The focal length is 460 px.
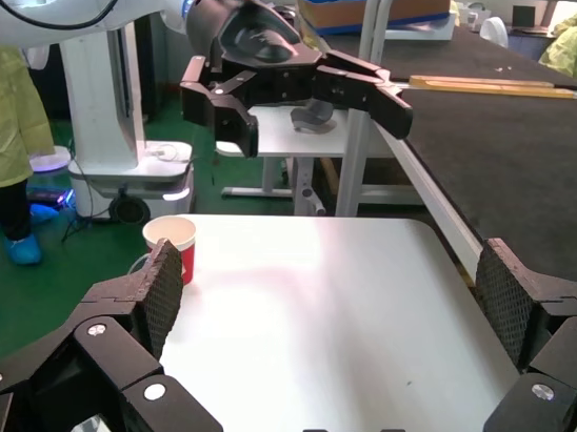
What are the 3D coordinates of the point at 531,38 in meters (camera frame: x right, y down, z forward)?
(2.531, -1.855, 4.733)

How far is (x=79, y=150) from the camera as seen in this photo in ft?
7.205

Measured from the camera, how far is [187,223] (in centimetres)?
77.4

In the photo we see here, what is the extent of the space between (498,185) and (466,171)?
5.7 cm

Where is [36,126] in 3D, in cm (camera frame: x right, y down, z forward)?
(-107.3, -38.1, 197.6)

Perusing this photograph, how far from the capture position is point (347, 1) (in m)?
1.670

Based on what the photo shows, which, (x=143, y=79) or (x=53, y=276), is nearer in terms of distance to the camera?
(x=53, y=276)

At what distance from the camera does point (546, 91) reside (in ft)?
3.714

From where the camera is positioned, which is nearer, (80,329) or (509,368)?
(80,329)

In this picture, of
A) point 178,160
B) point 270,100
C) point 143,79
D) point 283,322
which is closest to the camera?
point 270,100

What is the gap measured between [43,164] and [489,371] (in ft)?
8.712

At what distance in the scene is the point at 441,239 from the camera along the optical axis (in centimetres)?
102.3

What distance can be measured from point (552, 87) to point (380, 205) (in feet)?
1.830

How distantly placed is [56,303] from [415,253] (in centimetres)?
148.7

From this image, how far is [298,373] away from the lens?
65.3cm

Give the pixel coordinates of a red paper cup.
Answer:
(176, 242)

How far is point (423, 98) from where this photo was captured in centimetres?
107.3

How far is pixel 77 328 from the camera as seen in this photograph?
0.101 m
